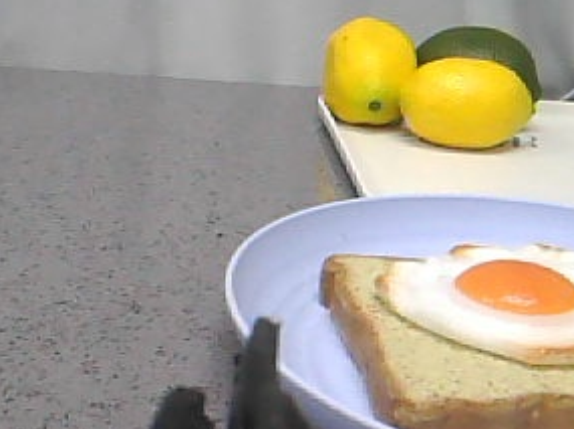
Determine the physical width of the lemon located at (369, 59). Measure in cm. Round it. About 6 cm
